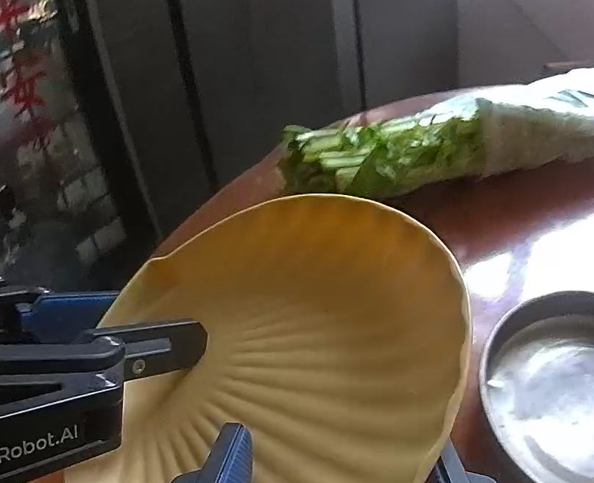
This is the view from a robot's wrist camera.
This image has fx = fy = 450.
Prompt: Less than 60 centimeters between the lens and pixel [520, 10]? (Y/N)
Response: N.

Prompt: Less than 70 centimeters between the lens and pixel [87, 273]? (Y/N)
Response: N.

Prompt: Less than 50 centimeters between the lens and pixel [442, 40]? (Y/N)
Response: N.

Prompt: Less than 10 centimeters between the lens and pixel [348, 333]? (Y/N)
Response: N.

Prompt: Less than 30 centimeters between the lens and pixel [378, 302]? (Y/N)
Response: Y.

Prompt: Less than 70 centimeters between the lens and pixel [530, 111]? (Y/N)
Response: Y.

